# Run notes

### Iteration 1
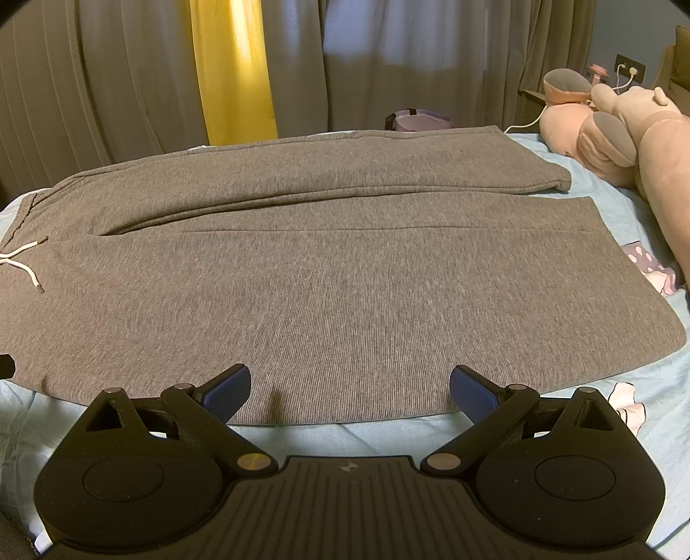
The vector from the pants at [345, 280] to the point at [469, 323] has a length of 107 mm.
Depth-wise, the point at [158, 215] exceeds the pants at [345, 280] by 44 mm.

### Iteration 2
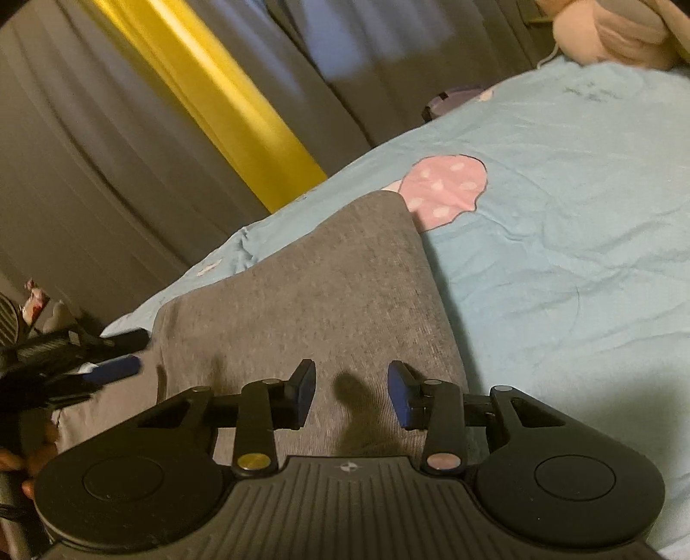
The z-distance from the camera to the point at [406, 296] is 192 mm.
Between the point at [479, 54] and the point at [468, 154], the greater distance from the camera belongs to the point at [479, 54].
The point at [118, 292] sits 1264 mm from the camera.

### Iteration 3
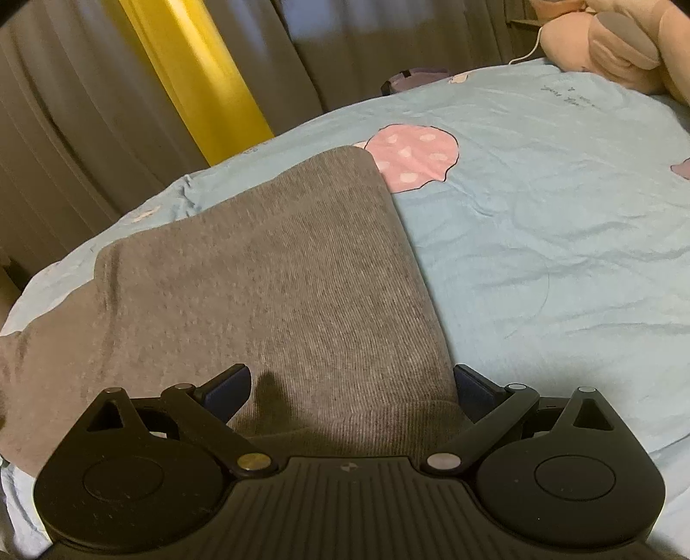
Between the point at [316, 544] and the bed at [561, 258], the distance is 216 mm.
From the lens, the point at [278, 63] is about 823 mm away.
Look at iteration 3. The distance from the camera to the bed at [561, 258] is 183 mm.
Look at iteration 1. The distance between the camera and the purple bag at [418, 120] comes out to 1106 mm.
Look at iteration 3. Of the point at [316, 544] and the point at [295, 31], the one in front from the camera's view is the point at [316, 544].
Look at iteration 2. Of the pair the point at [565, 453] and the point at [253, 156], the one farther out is the point at [253, 156].
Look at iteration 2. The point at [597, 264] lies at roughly 167 mm from the camera.
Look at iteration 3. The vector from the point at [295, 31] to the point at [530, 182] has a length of 987 mm.
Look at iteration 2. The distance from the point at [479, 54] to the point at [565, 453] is 1328 mm.
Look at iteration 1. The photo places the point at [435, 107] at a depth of 1131 mm.
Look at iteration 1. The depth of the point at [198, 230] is 309 mm.
